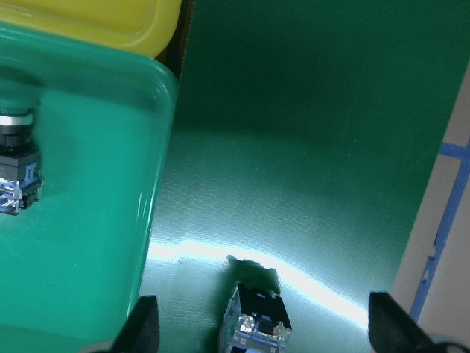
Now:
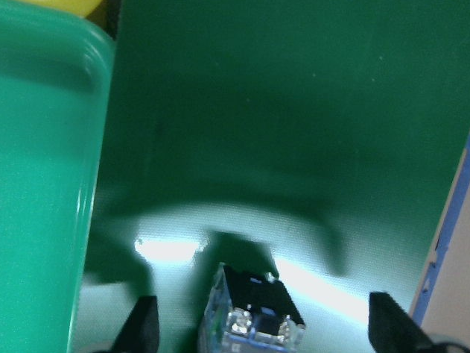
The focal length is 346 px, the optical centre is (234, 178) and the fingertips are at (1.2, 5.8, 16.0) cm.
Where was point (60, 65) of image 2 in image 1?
[134, 91]
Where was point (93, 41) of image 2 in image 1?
[160, 76]
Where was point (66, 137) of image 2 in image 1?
[134, 145]
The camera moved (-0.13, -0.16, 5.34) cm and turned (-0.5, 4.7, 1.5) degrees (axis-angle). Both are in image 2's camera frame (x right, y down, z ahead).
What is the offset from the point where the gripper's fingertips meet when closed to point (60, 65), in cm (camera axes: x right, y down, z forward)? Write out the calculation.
In image 1: (134, 91)
Lens distortion: small
With the camera's turn undone = (134, 91) rotated by (0.5, -4.7, -1.5) degrees = (100, 88)
Disparity in x = 100 - 60 = 40 px
Pixels from centre = 100 - 234 = -134 px
Depth = (focal length × move right - pixels from centre × move ahead) / disparity = (346 × (-0.13) - (-134) × 5.34) / 40 = (-44.98 - (-715.56)) / 40 = 670.58 / 40 = 16.8 cm
Right of the camera = (x - centre x) × depth / focal length = (60 - 234) × 16.8 / 346 = -8.4 cm
Down from the camera = (y - centre y) × depth / focal length = (65 - 178) × 16.8 / 346 = -5.5 cm
Offset = (right, down, depth) - fingertips = (-8.4, -5.5, 16.8) - (1.2, 5.8, 16.0) = (-9.6, -11.3, 0.8) cm
If I closed now, would that point be between the fingertips? no
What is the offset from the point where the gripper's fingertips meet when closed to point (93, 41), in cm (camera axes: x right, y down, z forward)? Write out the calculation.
In image 1: (160, 76)
Lens distortion: small
With the camera's turn undone = (160, 76) rotated by (0.5, -4.7, -1.5) degrees = (127, 73)
Disparity in x = 127 - 93 = 34 px
Pixels from centre = 127 - 234 = -107 px
Depth = (focal length × move right - pixels from centre × move ahead) / disparity = (346 × (-0.13) - (-107) × 5.34) / 34 = (-44.98 - (-571.38)) / 34 = 526.4 / 34 = 15.5 cm
Right of the camera = (x - centre x) × depth / focal length = (93 - 234) × 15.5 / 346 = -6.3 cm
Down from the camera = (y - centre y) × depth / focal length = (41 - 178) × 15.5 / 346 = -6.1 cm
Offset = (right, down, depth) - fingertips = (-6.3, -6.1, 15.5) - (1.2, 5.8, 16.0) = (-7.5, -11.9, -0.5) cm
If I closed now, would that point be between the fingertips? no
